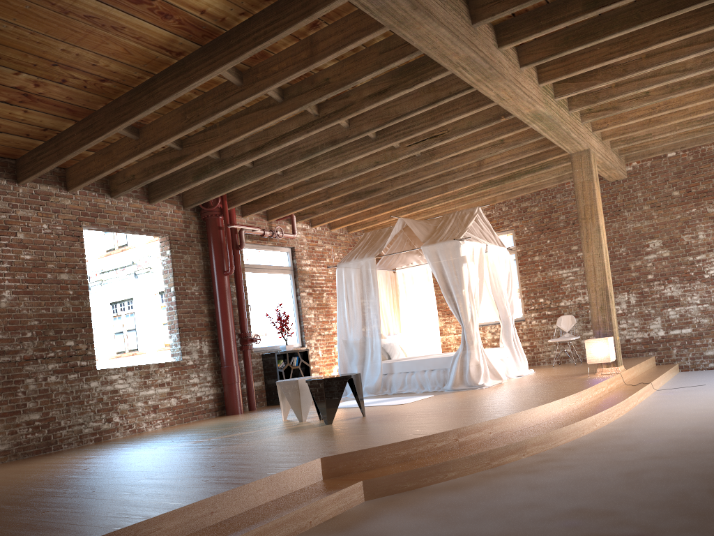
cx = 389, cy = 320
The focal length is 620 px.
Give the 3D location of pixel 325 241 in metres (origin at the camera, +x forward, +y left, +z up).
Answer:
(11.85, 1.19, 1.54)

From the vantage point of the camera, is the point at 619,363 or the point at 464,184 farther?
the point at 464,184

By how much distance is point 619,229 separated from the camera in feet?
35.7

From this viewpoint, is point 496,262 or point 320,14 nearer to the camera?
point 320,14

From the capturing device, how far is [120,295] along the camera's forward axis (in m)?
26.5

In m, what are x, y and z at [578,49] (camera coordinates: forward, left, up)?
(6.00, -1.85, 2.65)

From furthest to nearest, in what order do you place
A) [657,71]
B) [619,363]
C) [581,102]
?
[619,363]
[581,102]
[657,71]

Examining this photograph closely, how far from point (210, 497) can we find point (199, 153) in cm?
473

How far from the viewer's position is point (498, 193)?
11.4m

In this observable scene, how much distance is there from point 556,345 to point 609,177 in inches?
123

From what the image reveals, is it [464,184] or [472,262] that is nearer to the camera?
[472,262]

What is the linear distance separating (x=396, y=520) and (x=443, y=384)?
16.8 ft

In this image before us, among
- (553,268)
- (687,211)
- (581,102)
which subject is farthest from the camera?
(553,268)

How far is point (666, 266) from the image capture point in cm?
1048

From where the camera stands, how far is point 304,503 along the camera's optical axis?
386 centimetres

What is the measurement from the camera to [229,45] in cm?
519

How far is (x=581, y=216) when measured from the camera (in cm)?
864

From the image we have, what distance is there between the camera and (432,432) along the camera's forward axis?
5.08m

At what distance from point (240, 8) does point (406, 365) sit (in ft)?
18.2

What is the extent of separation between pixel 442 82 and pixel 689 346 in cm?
651

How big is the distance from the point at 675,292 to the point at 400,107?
615cm

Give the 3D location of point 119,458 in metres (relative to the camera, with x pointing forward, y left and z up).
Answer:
(5.83, 2.53, -1.30)

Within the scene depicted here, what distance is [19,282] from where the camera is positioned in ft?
22.7
